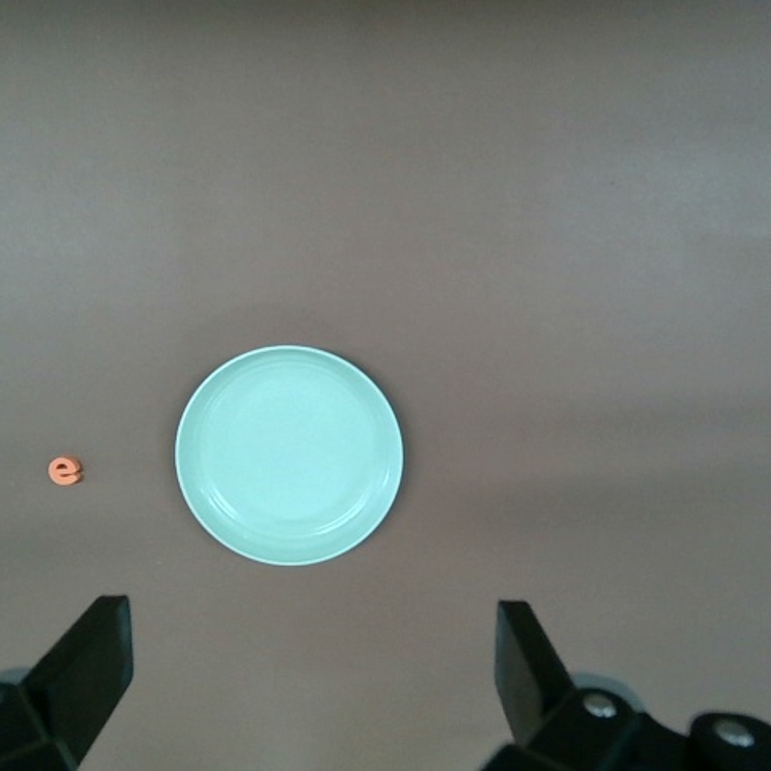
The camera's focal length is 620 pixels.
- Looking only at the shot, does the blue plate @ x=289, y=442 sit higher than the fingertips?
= yes
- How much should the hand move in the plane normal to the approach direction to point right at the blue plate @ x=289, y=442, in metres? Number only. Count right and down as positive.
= (-0.049, 0.036)
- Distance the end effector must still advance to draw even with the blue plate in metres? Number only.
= 0.398
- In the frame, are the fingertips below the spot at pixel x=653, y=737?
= no
